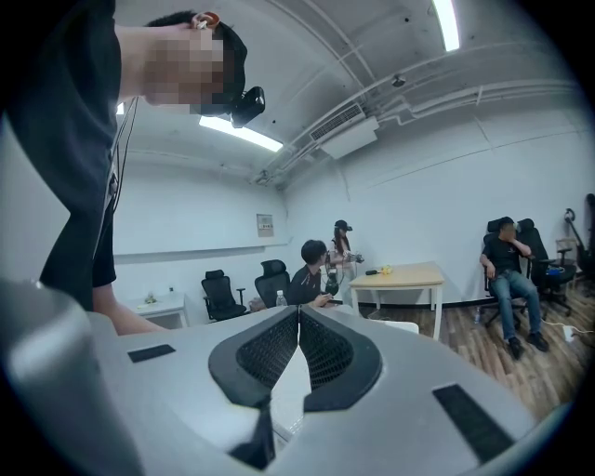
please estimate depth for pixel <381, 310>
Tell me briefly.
Around 2.04 m.
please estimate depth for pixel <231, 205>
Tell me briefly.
Around 2.80 m.
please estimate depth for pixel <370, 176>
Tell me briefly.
Around 2.21 m.
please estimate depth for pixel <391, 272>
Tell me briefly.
Around 1.63 m.
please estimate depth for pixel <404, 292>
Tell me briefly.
Around 1.86 m.
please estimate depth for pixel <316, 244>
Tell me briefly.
Around 1.23 m.
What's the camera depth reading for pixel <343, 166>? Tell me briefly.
2.57 m.
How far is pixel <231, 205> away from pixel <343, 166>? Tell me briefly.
roughly 2.45 m
